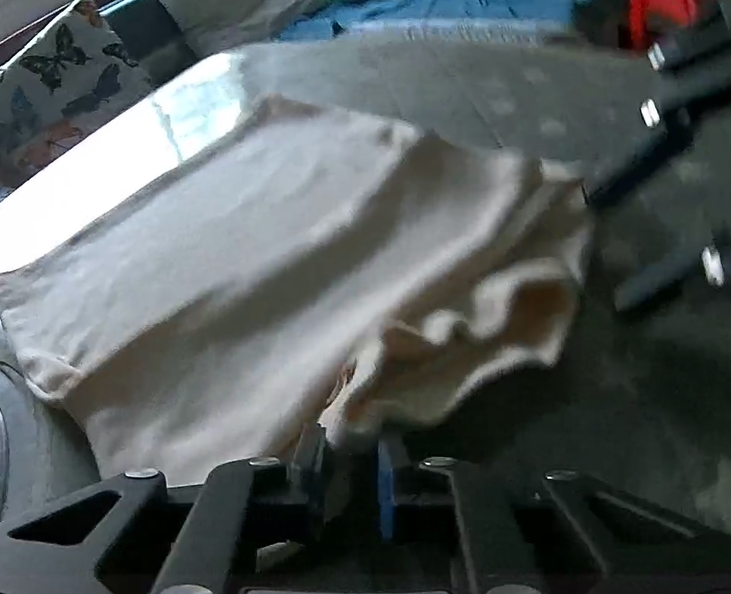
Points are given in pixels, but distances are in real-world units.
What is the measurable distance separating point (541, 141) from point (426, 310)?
181 millimetres

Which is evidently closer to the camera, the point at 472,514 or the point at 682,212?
the point at 472,514

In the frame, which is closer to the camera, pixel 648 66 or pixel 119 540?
pixel 119 540

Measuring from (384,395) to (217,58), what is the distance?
659 mm

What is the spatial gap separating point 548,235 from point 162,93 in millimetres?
568

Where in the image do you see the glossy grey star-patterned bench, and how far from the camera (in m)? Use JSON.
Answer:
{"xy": [687, 396], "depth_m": 0.178}

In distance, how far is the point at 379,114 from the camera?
41.2 centimetres

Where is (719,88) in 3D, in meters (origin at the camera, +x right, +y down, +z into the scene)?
(0.135, -0.079, 0.171)

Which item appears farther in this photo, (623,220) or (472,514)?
(623,220)

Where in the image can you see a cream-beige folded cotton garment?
[225,262]

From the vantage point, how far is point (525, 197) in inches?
9.78

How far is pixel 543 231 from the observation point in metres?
0.241

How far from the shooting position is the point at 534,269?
20.7 centimetres

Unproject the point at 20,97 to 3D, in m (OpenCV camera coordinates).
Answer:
(-1.126, -0.659, 1.496)

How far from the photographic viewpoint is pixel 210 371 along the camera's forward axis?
227 millimetres

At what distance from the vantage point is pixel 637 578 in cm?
6.1

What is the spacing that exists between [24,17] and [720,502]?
9.323ft

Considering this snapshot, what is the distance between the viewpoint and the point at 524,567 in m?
0.070

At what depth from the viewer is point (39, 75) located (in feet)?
5.004
